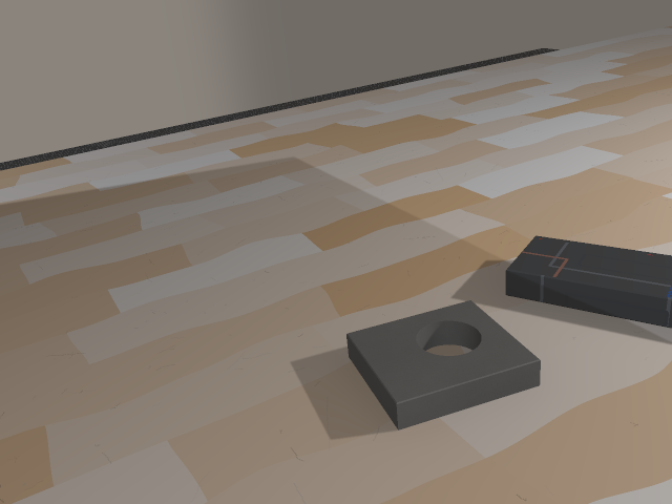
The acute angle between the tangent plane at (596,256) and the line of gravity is 90°.
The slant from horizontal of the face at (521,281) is 90°.
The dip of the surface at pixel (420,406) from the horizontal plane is 90°.
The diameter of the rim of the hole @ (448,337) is 3.3 centimeters.
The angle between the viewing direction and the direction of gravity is 65°.
